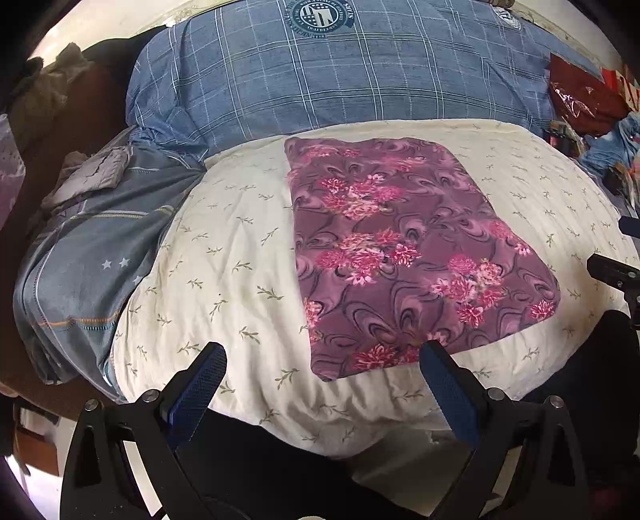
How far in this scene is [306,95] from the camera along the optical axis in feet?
1.651

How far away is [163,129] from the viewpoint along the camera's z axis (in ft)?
1.536

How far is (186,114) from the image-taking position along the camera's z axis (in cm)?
47.6

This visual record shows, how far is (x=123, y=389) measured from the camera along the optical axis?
223 mm

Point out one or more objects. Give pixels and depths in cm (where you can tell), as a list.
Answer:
- blue plaid quilt [340,80]: 47.8 cm
- crumpled grey cloth [92,172]

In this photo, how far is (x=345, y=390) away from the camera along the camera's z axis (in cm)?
20.1

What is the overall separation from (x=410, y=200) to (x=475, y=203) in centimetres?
7.4

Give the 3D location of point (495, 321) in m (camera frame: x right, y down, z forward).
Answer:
(0.149, 0.044, 0.169)

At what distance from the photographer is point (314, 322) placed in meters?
0.191

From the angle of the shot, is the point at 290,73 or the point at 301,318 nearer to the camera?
the point at 301,318

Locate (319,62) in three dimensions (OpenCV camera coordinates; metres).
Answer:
(-0.002, -0.515, 0.451)

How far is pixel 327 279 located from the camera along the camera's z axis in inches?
8.09

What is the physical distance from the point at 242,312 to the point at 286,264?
0.074 metres

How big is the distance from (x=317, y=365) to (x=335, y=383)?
0.147 ft

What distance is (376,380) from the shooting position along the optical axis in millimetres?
199

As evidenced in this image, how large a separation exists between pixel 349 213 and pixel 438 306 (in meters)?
0.126

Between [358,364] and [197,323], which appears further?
[197,323]
